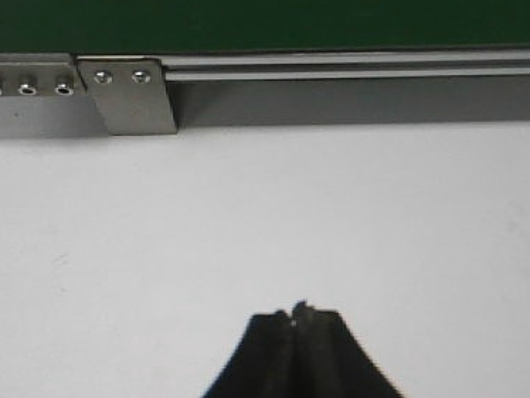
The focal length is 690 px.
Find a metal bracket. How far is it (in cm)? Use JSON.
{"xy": [126, 97], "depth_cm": 31.0}
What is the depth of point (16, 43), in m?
0.285
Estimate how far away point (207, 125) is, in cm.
35.3
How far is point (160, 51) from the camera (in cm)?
28.7
